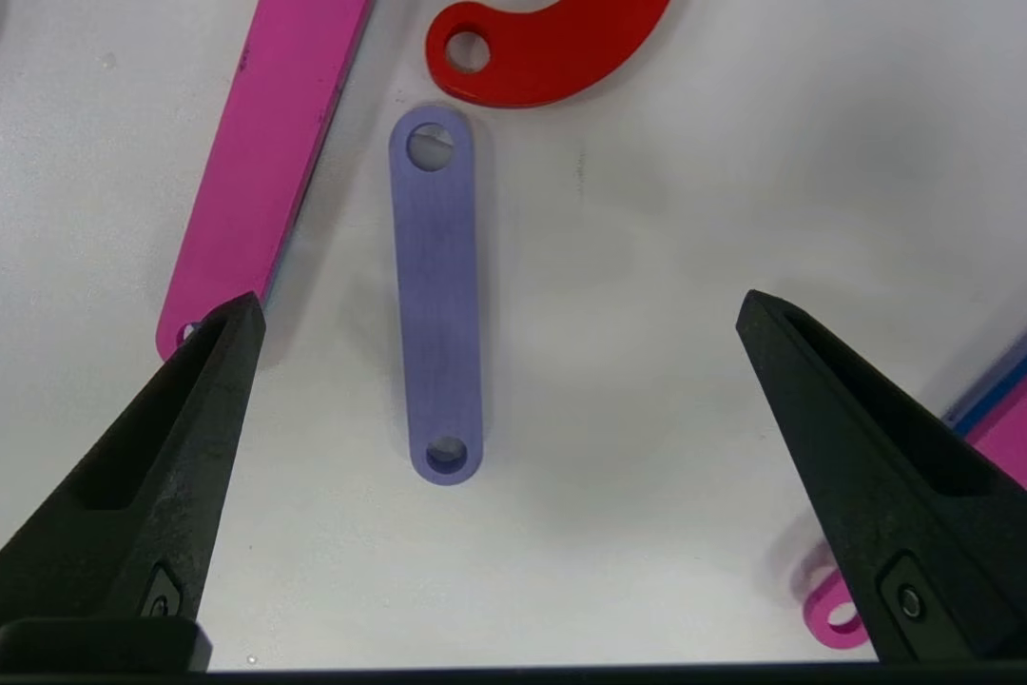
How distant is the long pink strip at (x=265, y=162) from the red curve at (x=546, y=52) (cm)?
About 6.4 centimetres.

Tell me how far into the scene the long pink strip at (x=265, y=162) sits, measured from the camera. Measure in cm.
About 12.9 centimetres.

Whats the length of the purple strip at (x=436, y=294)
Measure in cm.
About 9.0 centimetres.

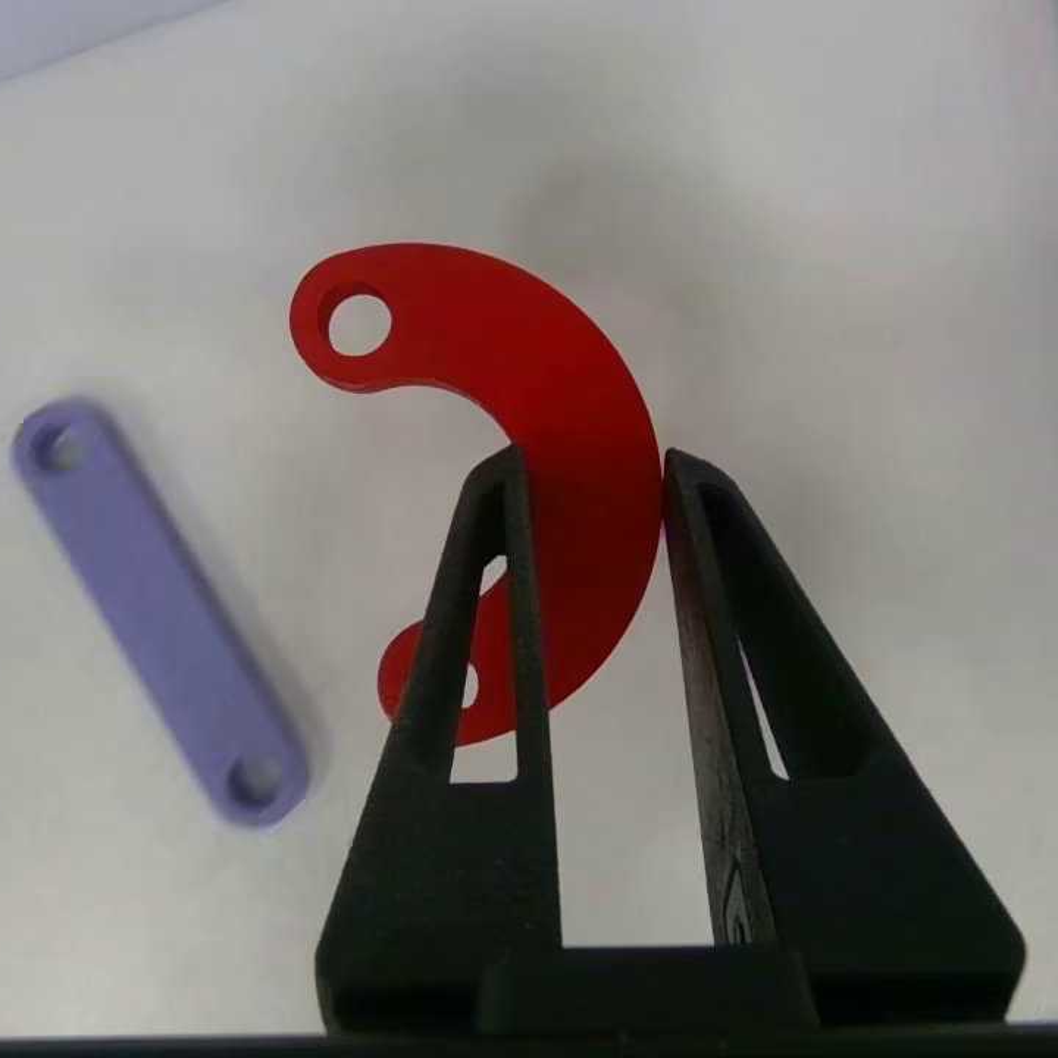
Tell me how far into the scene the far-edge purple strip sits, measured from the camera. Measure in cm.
About 17.7 centimetres.

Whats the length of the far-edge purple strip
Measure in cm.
About 9.0 centimetres.

